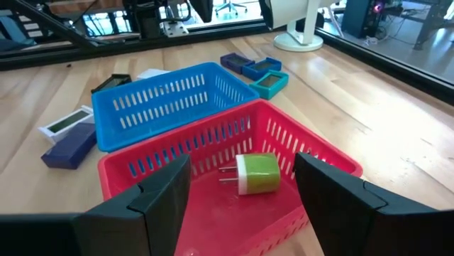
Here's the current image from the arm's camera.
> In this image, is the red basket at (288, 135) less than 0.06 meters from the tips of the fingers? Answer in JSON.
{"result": false}
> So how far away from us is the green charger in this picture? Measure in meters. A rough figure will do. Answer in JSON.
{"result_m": 0.19}
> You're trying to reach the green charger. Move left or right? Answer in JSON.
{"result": "right"}
